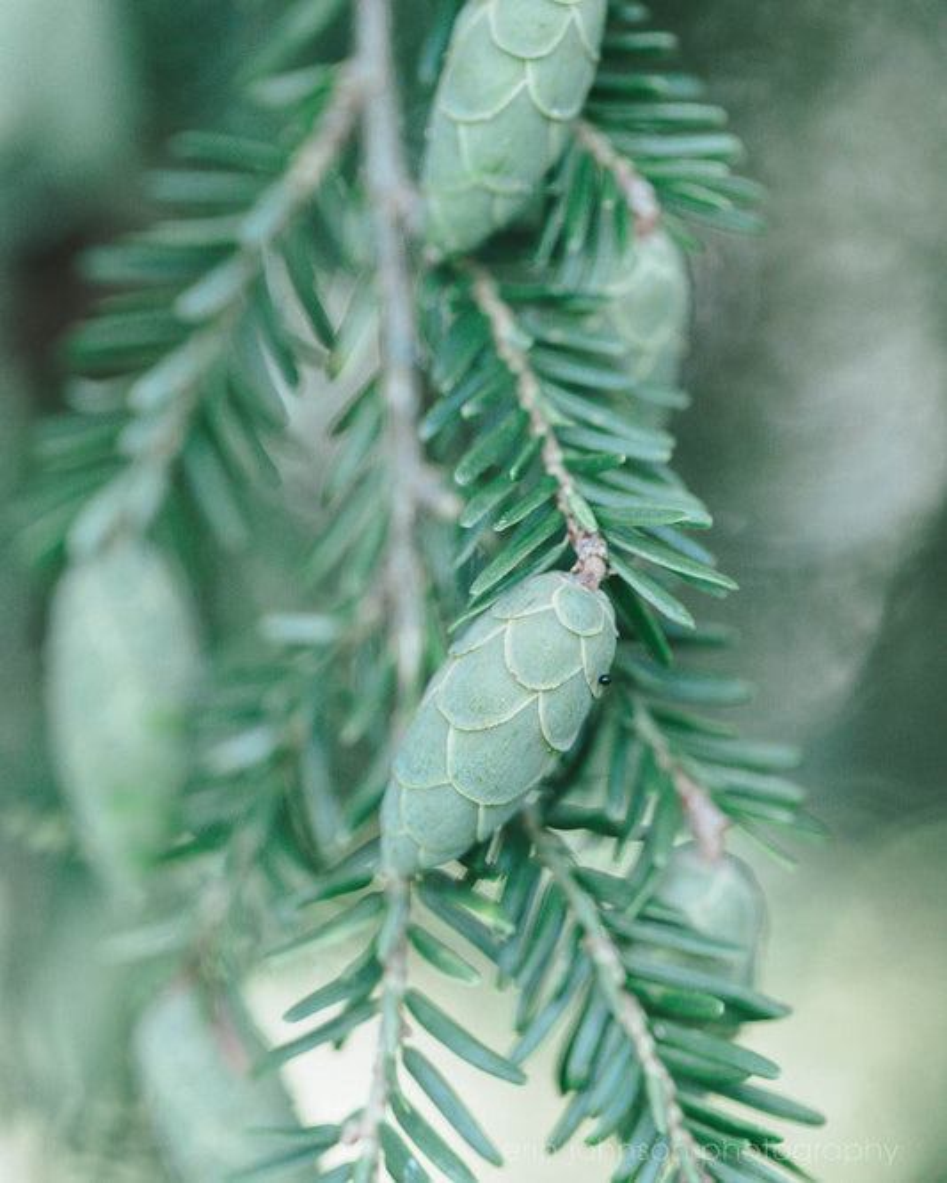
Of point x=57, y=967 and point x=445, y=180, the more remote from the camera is point x=57, y=967.
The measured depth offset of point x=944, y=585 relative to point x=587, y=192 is 62 mm.
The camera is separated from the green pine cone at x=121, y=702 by 105 mm.
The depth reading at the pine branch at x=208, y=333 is 106 mm.
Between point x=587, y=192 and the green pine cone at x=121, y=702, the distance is 42 mm.
